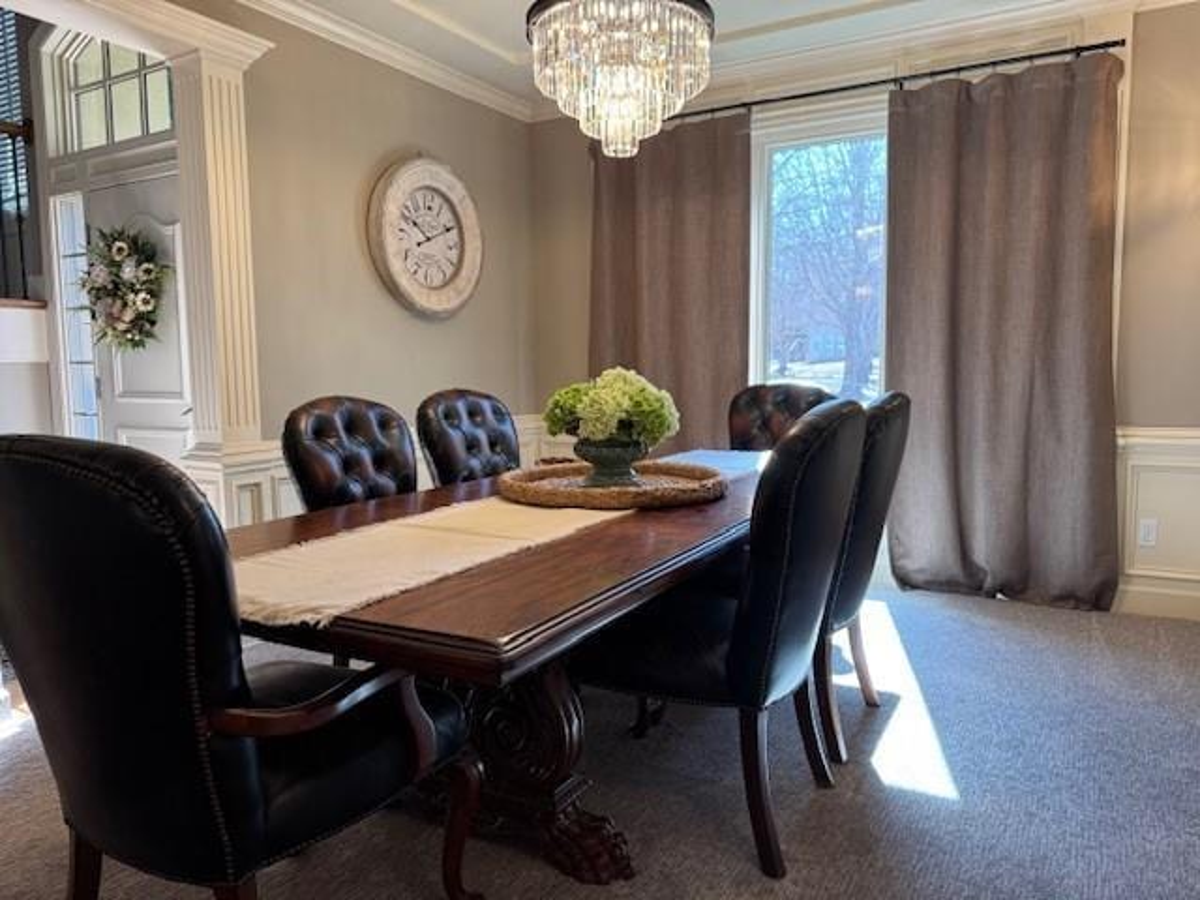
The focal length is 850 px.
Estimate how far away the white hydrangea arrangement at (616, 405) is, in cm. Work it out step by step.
Edge pixels: (546, 404), (680, 424)
Physical size ≈ 36.3 cm
Apparent size = sqrt((680 - 546)^2 + (424 - 404)^2) = 135 px
Distance from the camera = focal length * physical size / apparent size = 850 * 36.3 / 135 = 228.6 cm
